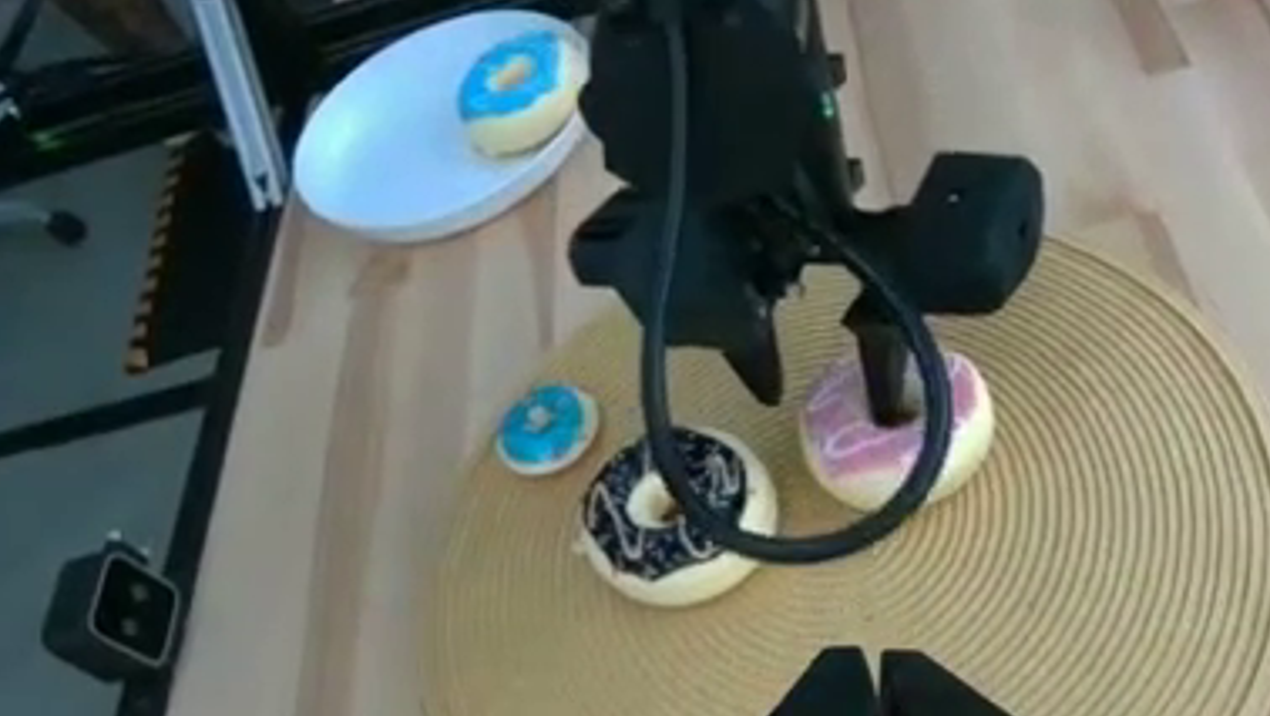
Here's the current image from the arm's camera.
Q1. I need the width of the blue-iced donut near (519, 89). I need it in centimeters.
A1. 8.2 centimeters

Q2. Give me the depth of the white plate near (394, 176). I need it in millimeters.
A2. 658 millimeters

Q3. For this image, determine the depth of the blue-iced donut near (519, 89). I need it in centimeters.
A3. 63.2 centimeters

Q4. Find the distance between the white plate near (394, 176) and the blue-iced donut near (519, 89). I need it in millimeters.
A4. 95 millimeters

